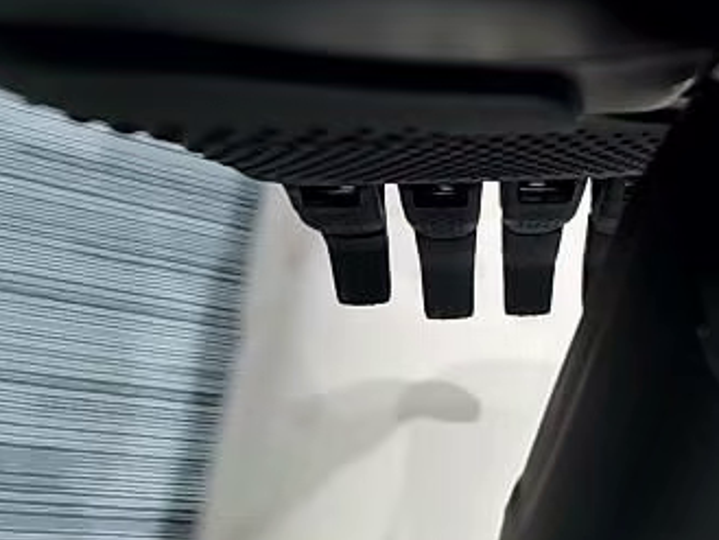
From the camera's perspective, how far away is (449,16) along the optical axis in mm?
53

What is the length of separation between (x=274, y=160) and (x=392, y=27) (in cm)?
4.0

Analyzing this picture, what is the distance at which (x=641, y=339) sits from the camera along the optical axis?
6.2cm

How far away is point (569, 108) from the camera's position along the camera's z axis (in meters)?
0.062

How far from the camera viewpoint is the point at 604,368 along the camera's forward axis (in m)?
0.068

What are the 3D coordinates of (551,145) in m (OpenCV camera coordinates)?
(0.024, -0.016, 0.081)

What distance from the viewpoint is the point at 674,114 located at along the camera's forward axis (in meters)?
0.073

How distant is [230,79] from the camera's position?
6.4cm

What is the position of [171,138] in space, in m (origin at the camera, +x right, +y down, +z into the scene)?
(-0.020, -0.014, 0.078)

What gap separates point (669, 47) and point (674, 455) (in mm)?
38

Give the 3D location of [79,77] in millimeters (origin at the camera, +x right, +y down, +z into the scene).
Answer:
(-25, -18, 66)

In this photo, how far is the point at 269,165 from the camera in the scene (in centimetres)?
9.4

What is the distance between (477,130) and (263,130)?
0.022 metres

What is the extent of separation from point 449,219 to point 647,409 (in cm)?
7.4

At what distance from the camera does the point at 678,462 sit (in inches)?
2.34

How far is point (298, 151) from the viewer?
0.089 meters
